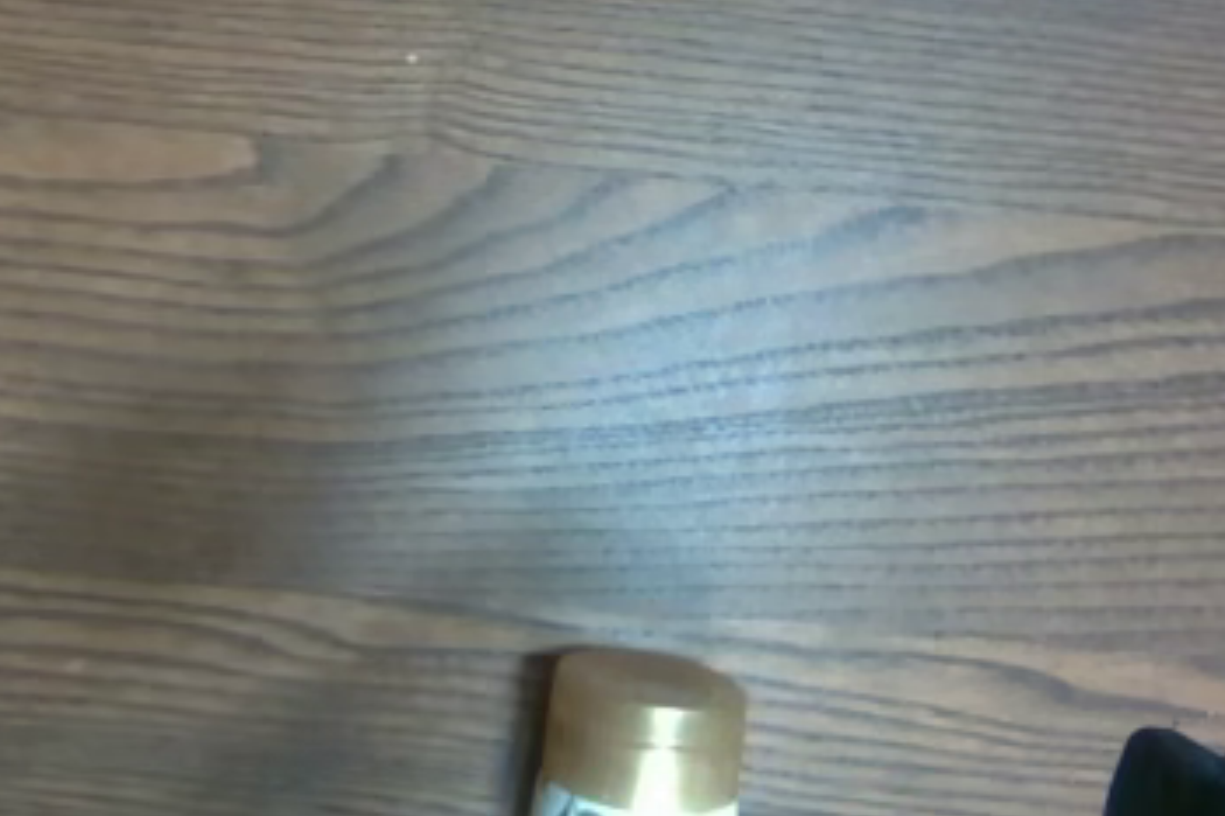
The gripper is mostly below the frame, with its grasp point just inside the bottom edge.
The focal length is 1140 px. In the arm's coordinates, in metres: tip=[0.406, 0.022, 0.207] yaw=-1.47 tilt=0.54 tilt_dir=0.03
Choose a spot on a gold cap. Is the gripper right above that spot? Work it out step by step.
Gold cap: at (645, 716)
Spot straight below the gripper: (452, 583)
Gap right in the image ≈ 0.045 m
Gap up in the image ≈ -0.026 m
Image right, in the arm's axes = (cos(yaw), sin(yaw)) = (cos(-1.47), sin(-1.47)) = (0.101, -0.995)
Image up, in the arm's axes = (-sin(yaw), cos(yaw)) = (0.995, 0.101)
Move = gap right × image right + gap up × image up = 0.045 × (0.101, -0.995) + (-0.026) × (0.995, 0.101) = (-0.021, -0.047) m
New position = tip + move = (0.406, 0.022) + (-0.021, -0.047) = (0.385, -0.025) m
Length of the move = √((-0.021)² + (-0.047)²) = 0.051 m
Lined up (within 0.02 m)? 0.051 ≥ 0.02, so no
